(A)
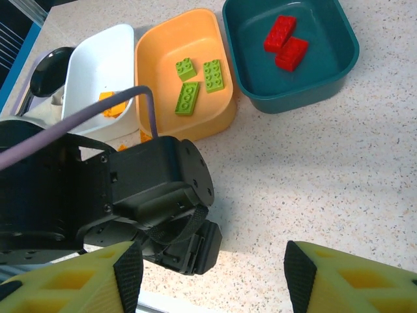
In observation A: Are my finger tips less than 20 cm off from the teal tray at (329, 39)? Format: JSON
{"result": false}
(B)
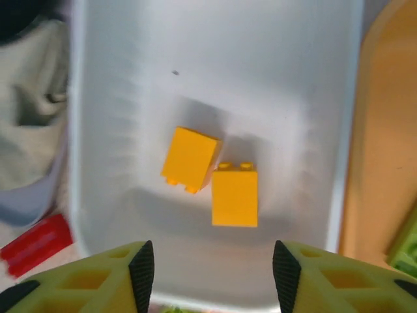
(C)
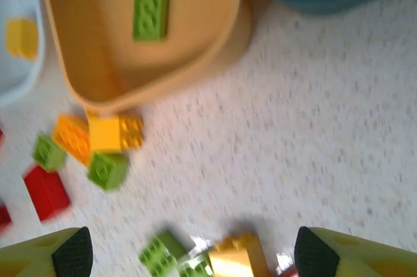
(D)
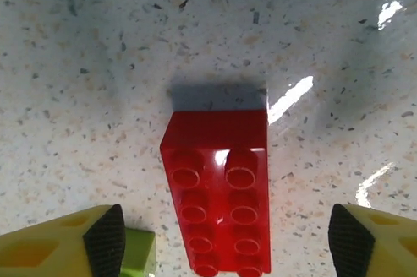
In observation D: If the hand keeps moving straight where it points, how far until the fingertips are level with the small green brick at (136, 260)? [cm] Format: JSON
{"result_cm": 2.6}
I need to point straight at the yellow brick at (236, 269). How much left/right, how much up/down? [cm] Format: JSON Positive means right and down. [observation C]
{"right_cm": 3.3, "down_cm": 11.0}
